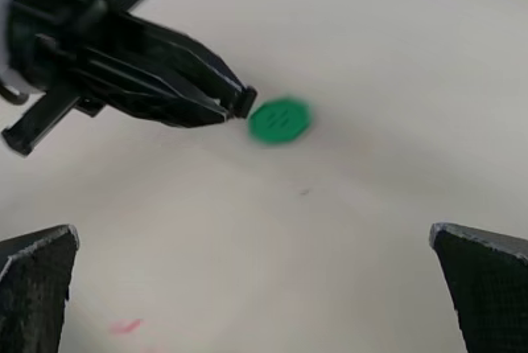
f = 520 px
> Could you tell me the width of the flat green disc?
About 0.049 m.
